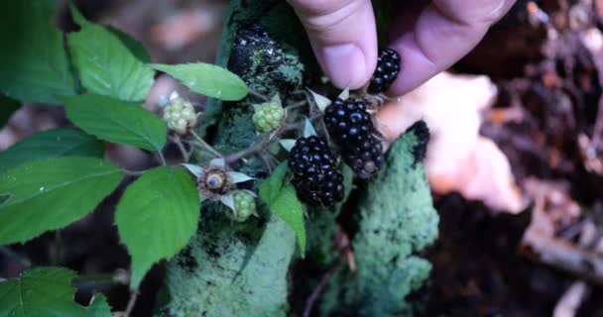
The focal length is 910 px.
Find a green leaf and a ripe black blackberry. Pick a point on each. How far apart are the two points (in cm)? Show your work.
Green leaf: at (157, 217), depth ≈ 24.6 cm
Ripe black blackberry: at (354, 136), depth ≈ 26.7 cm
Gap in the image plane ≈ 5.9 cm
Depth gap = 26.7 − 24.6 = 2.1 cm
Distance = √(gap in the image plane² + depth gap²) = √(5.9² + 2.1²) = 6.3 cm
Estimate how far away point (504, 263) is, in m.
0.405
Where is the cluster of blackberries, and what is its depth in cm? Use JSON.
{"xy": [348, 142], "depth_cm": 27.0}
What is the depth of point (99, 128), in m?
0.271
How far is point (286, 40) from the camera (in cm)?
28.7
